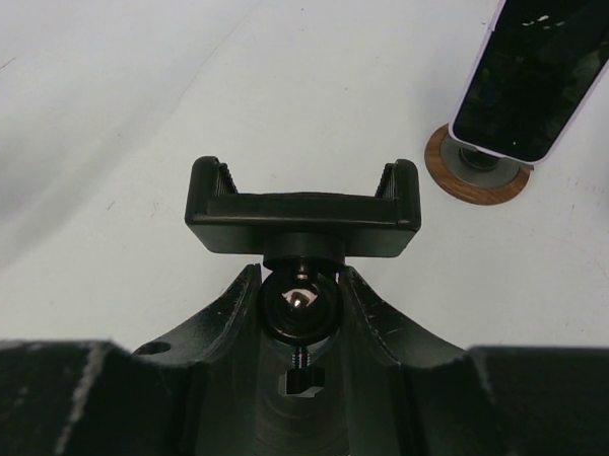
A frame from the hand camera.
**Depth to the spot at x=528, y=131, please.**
28.2cm

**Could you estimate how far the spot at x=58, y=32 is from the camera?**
45.7cm

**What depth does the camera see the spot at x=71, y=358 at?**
3.4cm

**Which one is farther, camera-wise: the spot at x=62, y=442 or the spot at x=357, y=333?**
the spot at x=357, y=333

